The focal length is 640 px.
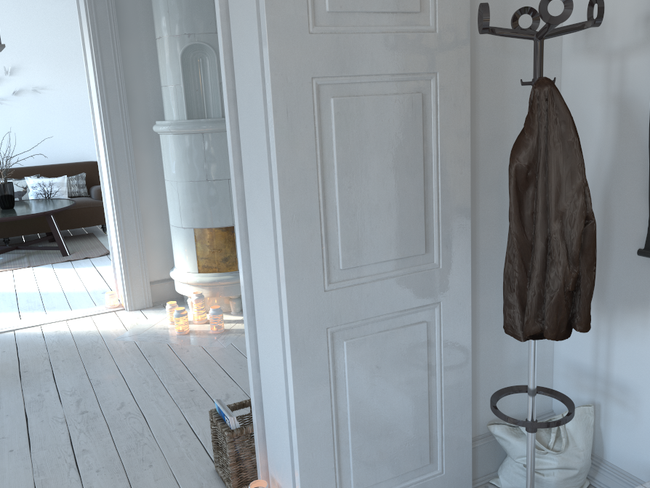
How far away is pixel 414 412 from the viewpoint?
2.11 metres

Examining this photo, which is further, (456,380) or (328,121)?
(456,380)

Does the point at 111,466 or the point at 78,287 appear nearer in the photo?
the point at 111,466

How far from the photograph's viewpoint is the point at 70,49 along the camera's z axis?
25.9 feet

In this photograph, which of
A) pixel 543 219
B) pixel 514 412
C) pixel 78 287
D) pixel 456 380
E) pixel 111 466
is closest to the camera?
pixel 543 219

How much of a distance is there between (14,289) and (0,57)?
348 cm

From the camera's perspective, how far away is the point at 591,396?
236cm

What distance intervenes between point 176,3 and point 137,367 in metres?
2.26

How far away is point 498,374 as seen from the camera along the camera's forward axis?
2.38m

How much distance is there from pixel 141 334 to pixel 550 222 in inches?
123

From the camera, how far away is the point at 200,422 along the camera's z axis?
2.99m

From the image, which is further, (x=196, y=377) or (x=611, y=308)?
(x=196, y=377)

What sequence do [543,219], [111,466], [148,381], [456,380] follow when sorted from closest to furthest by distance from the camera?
[543,219]
[456,380]
[111,466]
[148,381]

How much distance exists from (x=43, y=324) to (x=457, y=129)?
3.58 metres

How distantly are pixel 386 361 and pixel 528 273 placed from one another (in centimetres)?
52

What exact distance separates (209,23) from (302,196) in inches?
107

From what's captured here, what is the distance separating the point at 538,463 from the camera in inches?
88.7

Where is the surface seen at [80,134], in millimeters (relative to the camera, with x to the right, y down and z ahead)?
(-3067, -1367, 8114)

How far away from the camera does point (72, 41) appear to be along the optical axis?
7.89 meters

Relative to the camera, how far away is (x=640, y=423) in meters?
2.19

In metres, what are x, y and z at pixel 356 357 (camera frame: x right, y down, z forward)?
(0.10, 0.35, 1.97)

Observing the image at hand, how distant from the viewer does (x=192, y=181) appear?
427 cm

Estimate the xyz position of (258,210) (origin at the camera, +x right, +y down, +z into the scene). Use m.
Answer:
(-0.20, -0.10, 1.95)
